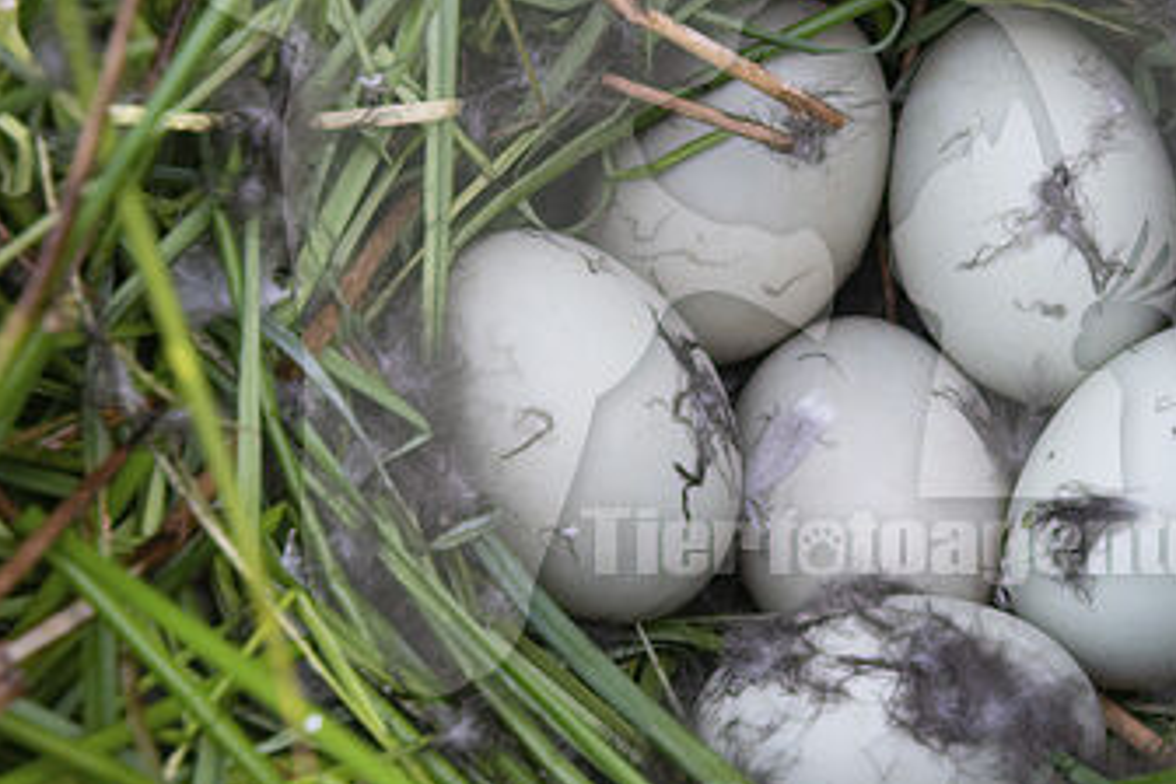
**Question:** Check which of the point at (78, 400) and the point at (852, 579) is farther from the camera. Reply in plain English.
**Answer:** I think the point at (852, 579).

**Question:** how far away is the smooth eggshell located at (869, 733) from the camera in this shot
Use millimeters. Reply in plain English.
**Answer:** I'd estimate 411 millimetres.

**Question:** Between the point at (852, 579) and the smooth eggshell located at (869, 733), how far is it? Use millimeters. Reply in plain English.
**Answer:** Close to 37 millimetres.

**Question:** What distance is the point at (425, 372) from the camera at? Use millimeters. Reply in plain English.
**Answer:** The point at (425, 372) sits about 417 millimetres away.

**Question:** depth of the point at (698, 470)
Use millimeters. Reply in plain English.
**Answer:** Around 433 millimetres.

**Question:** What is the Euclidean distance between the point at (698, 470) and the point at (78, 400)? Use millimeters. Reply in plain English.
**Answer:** The distance is about 102 millimetres.

